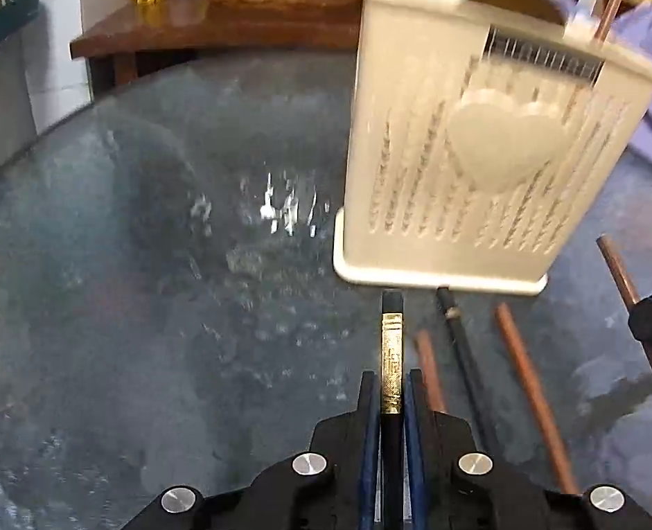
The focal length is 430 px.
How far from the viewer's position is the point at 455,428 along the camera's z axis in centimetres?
8.8

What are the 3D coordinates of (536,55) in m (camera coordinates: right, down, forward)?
(0.079, -0.083, 0.136)

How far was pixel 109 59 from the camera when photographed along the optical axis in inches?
28.82

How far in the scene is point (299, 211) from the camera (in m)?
0.281

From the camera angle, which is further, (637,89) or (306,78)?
(306,78)

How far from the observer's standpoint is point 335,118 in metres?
0.383

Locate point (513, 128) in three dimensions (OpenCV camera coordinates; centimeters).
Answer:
(7.8, -5.9, 16.1)

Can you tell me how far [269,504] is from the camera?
0.219 feet

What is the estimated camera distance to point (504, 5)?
124 millimetres

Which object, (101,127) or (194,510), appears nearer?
(194,510)

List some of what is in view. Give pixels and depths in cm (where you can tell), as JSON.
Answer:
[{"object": "round textured glass table", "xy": [118, 292]}, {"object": "gold band", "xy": [391, 355]}, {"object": "raised heart", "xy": [477, 152], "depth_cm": 17.3}]

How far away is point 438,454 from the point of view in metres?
0.079

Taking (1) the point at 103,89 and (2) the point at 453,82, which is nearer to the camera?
(2) the point at 453,82

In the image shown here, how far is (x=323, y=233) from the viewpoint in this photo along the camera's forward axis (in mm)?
268

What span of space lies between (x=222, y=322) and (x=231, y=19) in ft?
2.103

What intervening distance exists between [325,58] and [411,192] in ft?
1.317

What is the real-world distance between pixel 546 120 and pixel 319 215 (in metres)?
0.159

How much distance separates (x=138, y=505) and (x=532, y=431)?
18.3cm
